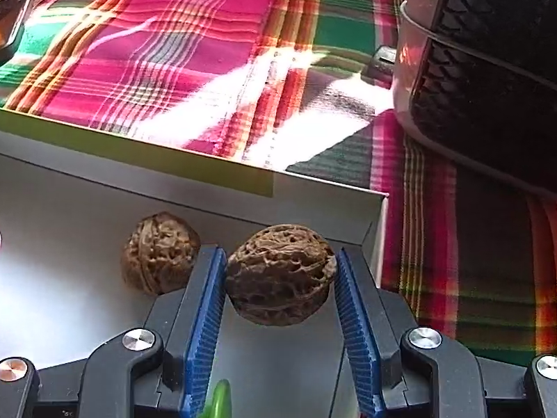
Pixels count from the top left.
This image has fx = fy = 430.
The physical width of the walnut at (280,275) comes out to 1.2 inches.
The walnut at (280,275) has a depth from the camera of 4.2 inches.
